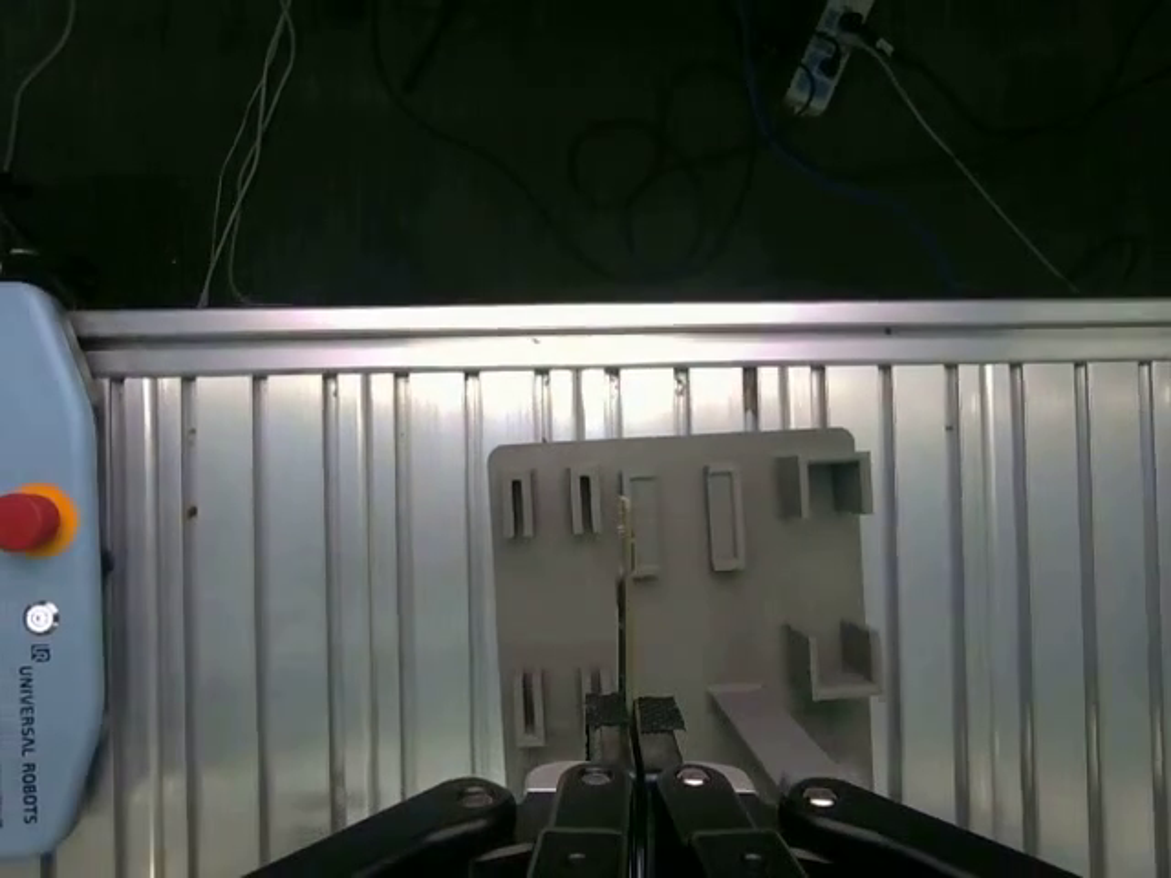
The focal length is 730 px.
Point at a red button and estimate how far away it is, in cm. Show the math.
Pixel: (30, 520)
Opposite edges: (30, 494), (30, 551)
Apparent size = 551 - 494 = 57 px
True size ≈ 2.8 cm
Depth = focal length × true size / apparent size = 730 × 2.8 / 57 = 35.9 cm
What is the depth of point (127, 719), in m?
0.399
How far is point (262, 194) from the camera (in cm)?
123.6
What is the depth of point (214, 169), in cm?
123.7
